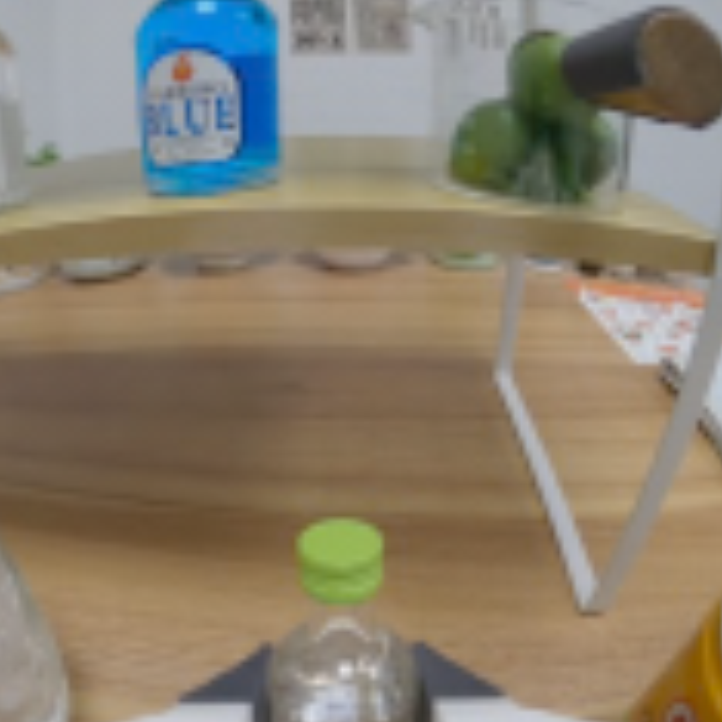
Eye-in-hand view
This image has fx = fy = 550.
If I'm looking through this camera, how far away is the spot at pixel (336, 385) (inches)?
14.0 in
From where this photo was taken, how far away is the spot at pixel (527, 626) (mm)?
193 mm
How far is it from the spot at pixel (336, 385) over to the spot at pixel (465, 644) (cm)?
20.2 cm
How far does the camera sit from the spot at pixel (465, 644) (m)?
0.187 m
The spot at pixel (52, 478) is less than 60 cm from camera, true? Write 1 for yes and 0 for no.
1
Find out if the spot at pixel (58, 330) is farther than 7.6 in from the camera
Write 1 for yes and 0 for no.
1
